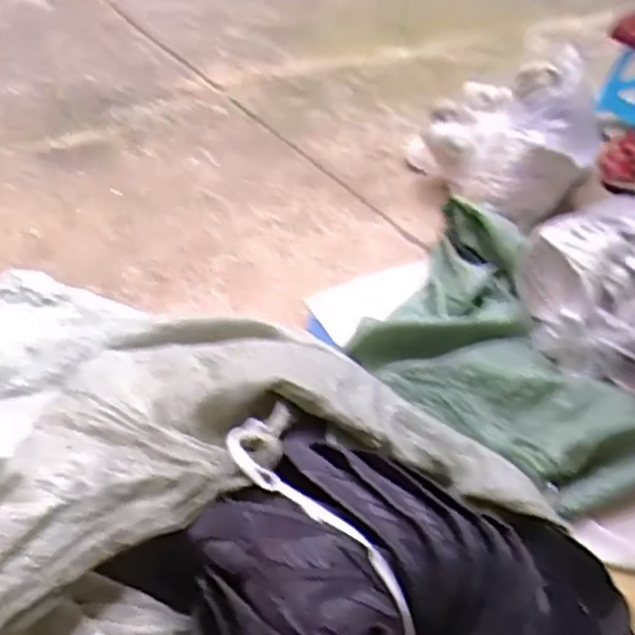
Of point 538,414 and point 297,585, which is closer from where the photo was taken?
point 297,585

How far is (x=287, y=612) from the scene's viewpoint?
0.705 m

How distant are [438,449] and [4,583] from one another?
0.564 m

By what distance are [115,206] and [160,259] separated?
0.975ft

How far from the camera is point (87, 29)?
8.527 feet

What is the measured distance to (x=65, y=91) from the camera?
2200 millimetres

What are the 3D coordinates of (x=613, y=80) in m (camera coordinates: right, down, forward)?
(0.889, -0.710, 2.207)

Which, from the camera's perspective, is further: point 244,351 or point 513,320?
point 513,320

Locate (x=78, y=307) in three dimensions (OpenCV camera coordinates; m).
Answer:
(-0.435, -0.018, 1.350)

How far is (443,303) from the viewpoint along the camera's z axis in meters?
1.438

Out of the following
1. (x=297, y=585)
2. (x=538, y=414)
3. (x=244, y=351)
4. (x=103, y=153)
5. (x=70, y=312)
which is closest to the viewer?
(x=297, y=585)

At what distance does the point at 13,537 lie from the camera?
774 millimetres

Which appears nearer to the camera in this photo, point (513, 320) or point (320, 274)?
point (513, 320)

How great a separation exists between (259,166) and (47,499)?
1.347m

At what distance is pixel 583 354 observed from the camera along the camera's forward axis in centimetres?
133.9

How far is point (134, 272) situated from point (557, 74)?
3.647ft

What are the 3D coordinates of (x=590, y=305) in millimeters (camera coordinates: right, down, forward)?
(478, -22, 1290)

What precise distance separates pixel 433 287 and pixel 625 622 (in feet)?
2.486

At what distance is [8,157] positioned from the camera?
188.9cm

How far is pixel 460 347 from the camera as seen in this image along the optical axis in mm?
1337

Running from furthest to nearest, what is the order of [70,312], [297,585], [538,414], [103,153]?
[103,153], [70,312], [538,414], [297,585]

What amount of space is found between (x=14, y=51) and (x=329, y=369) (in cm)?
191.3

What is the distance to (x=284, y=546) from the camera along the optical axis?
2.395ft
